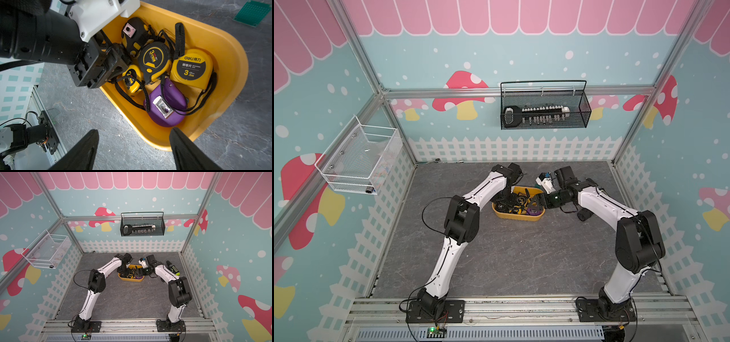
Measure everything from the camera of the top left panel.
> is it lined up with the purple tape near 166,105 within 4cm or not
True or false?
False.
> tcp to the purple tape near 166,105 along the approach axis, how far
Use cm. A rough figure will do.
The purple tape near 166,105 is 6cm ahead.
